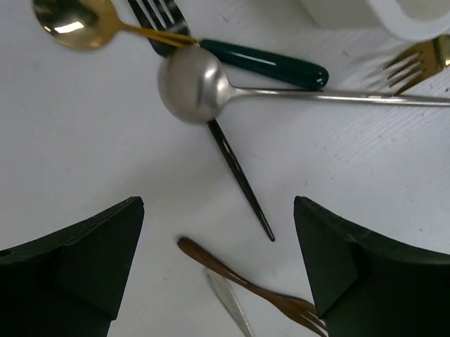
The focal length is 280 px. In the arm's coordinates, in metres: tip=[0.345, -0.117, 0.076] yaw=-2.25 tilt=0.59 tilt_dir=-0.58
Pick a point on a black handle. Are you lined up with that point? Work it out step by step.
Black handle: pixel (239, 176)
Going straight down, the gripper lands at: (224, 170)
Error right in the picture ~ 0.011 m
Error up in the picture ~ -0.004 m
Picture right, in the arm's axes = (cos(yaw), sin(yaw)) = (cos(-2.25), sin(-2.25)) = (-0.628, -0.778)
Picture up, in the arm's axes = (-sin(yaw), cos(yaw)) = (0.778, -0.628)
Move = error right * picture right + error up * picture up = 0.011 * (-0.628, -0.778) + (-0.004) * (0.778, -0.628) = (-0.010, -0.006) m
Target = tip + move = (0.345, -0.117) + (-0.010, -0.006) = (0.335, -0.123) m
Distance to move = sqrt((-0.010)**2 + (-0.006)**2) = 0.012 m
Lined up (within 0.02 m)? 0.012 < 0.02, so yes
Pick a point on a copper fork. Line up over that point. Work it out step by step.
Copper fork: pixel (239, 274)
Going straight down, the gripper lands at: (224, 170)
Error right in the picture ~ 0.011 m
Error up in the picture ~ -0.098 m
Picture right, in the arm's axes = (cos(yaw), sin(yaw)) = (cos(-2.25), sin(-2.25)) = (-0.628, -0.778)
Picture up, in the arm's axes = (-sin(yaw), cos(yaw)) = (0.778, -0.628)
Move = error right * picture right + error up * picture up = 0.011 * (-0.628, -0.778) + (-0.098) * (0.778, -0.628) = (-0.083, 0.053) m
Target = tip + move = (0.345, -0.117) + (-0.083, 0.053) = (0.262, -0.064) m
Distance to move = sqrt((-0.083)**2 + 0.053**2) = 0.098 m
Lined up already (within 0.02 m)? 0.098 >= 0.02, so no
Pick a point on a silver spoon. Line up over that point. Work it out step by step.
Silver spoon: pixel (190, 84)
Going straight down, the gripper lands at: (224, 170)
Error right in the picture ~ -0.020 m
Error up in the picture ~ 0.062 m
Picture right, in the arm's axes = (cos(yaw), sin(yaw)) = (cos(-2.25), sin(-2.25)) = (-0.628, -0.778)
Picture up, in the arm's axes = (-sin(yaw), cos(yaw)) = (0.778, -0.628)
Move = error right * picture right + error up * picture up = -0.020 * (-0.628, -0.778) + 0.062 * (0.778, -0.628) = (0.061, -0.023) m
Target = tip + move = (0.345, -0.117) + (0.061, -0.023) = (0.406, -0.140) m
Distance to move = sqrt(0.061**2 + (-0.023)**2) = 0.065 m
Lined up already (within 0.02 m)? 0.065 >= 0.02, so no
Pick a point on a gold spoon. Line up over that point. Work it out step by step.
Gold spoon: pixel (71, 17)
Going straight down, the gripper lands at: (224, 170)
Error right in the picture ~ -0.088 m
Error up in the picture ~ 0.101 m
Picture right, in the arm's axes = (cos(yaw), sin(yaw)) = (cos(-2.25), sin(-2.25)) = (-0.628, -0.778)
Picture up, in the arm's axes = (-sin(yaw), cos(yaw)) = (0.778, -0.628)
Move = error right * picture right + error up * picture up = -0.088 * (-0.628, -0.778) + 0.101 * (0.778, -0.628) = (0.134, 0.005) m
Target = tip + move = (0.345, -0.117) + (0.134, 0.005) = (0.479, -0.112) m
Distance to move = sqrt(0.134**2 + 0.005**2) = 0.134 m
Lined up already (within 0.02 m)? 0.134 >= 0.02, so no
